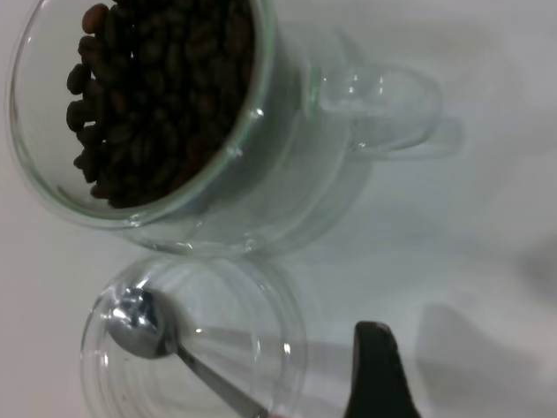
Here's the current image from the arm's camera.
[request] What depth would a depth sensor at the camera report for the spoon @ (137,321), in millimetres? Answer in a sentence.
[reply] From the viewpoint of this photo, the spoon @ (137,321) is 226 millimeters away.
[request] How far would I have to move to get from the surface at (109,288) to the spoon @ (137,321) in a straight line, in millimetres? Answer in a sentence.
[reply] A straight line from the surface at (109,288) to the spoon @ (137,321) would be 23 millimeters long.
[request] I'd like the distance from the camera to the surface at (109,288). (Unit: millimetres) Answer in a sentence.
[reply] Along the camera's viewing axis, the surface at (109,288) is 237 millimeters out.
[request] Determine the distance from the surface at (303,401) to the surface at (487,79). (Unit: millimetres) Answer in a sentence.
[reply] The Euclidean distance from the surface at (303,401) to the surface at (487,79) measures 132 millimeters.
[request] Compute the depth of the surface at (550,283) in camera coordinates. (Unit: millimetres) Answer in a sentence.
[reply] In camera coordinates, the surface at (550,283) has a depth of 175 millimeters.
